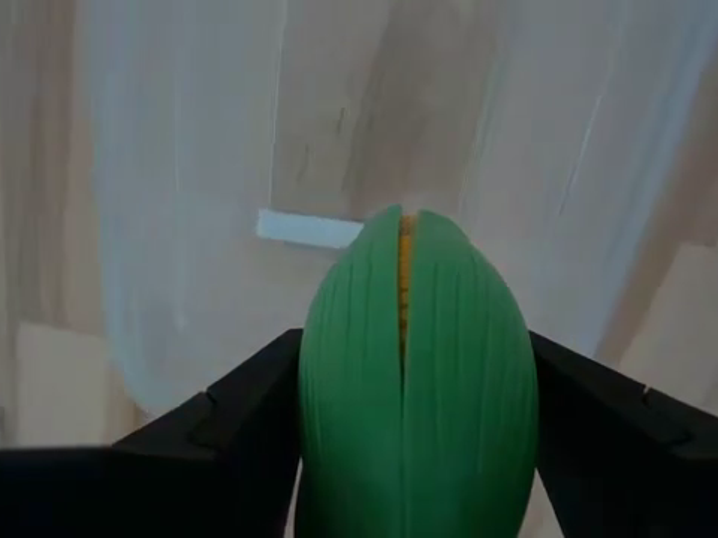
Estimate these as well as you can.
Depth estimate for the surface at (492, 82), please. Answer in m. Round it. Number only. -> 0.18
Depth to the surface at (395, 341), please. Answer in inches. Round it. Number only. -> 3
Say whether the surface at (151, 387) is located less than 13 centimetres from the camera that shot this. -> No.
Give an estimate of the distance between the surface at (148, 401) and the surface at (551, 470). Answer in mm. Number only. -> 204
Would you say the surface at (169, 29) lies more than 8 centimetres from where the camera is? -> Yes.
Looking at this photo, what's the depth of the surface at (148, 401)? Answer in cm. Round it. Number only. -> 24
